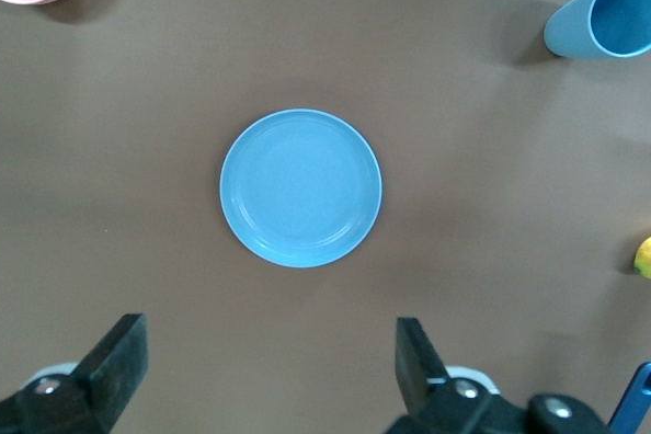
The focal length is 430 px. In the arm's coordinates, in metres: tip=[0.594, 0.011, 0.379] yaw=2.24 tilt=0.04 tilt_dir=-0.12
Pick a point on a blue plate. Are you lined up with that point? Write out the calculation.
Blue plate: at (301, 175)
Spot straight below the gripper: (299, 177)
Offset right in the image ≈ 0.003 m
Offset up in the image ≈ 0.003 m
Image right, in the arm's axes = (cos(yaw), sin(yaw)) = (cos(2.24), sin(2.24)) = (-0.620, 0.784)
Image up, in the arm's axes = (-sin(yaw), cos(yaw)) = (-0.784, -0.620)
Move = offset right · image right + offset up · image up = 0.003 · (-0.620, 0.784) + 0.003 · (-0.784, -0.620) = (-0.004, 0.000) m
Goal = tip + move = (0.594, 0.011) + (-0.004, 0.000) = (0.590, 0.011) m
Length of the move = √((-0.004)² + 0.000²) = 0.004 m
Lined up (within 0.02 m)? 0.004 < 0.02, so yes
